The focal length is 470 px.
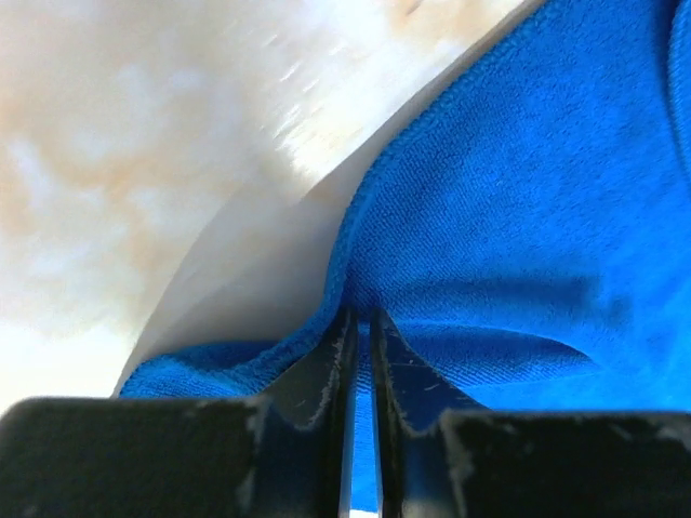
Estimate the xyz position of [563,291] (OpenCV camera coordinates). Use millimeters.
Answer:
(86, 13, 180)

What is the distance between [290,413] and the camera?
0.073m

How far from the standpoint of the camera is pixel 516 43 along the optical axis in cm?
12.2

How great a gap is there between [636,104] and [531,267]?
0.063 meters

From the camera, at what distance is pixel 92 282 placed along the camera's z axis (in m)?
0.117

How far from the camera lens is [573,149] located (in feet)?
0.483

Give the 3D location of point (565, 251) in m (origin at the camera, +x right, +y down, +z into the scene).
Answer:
(0.082, -0.003, 0.170)

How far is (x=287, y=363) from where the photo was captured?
14.0 cm

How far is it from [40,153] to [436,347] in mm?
133

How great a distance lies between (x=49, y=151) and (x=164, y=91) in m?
0.027

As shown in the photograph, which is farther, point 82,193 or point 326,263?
point 326,263

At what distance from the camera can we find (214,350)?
13.9 centimetres

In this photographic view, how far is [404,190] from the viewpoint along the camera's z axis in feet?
0.438

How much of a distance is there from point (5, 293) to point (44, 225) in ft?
0.067

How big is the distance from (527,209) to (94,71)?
12.7 cm

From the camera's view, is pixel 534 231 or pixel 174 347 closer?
pixel 174 347

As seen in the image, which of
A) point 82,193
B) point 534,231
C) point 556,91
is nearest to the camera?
point 82,193

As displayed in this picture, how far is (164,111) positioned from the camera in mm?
102

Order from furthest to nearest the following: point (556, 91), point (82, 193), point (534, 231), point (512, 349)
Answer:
point (512, 349) > point (534, 231) > point (556, 91) > point (82, 193)

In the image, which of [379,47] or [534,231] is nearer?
[379,47]

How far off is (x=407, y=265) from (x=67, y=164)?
0.094 meters

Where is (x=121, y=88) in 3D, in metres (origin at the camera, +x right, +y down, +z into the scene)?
(-0.046, -0.035, 0.097)

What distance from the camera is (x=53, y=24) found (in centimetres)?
8.7
